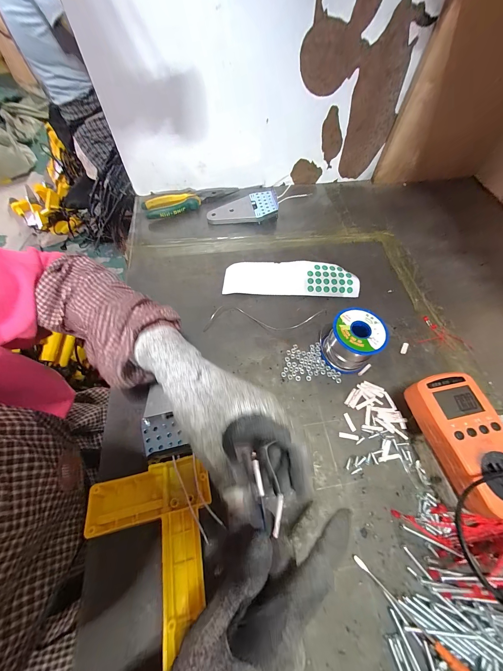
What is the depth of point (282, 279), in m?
0.395
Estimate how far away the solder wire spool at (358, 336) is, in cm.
32.8
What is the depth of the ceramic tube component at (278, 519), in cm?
18.5
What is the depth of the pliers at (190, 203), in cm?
50.8
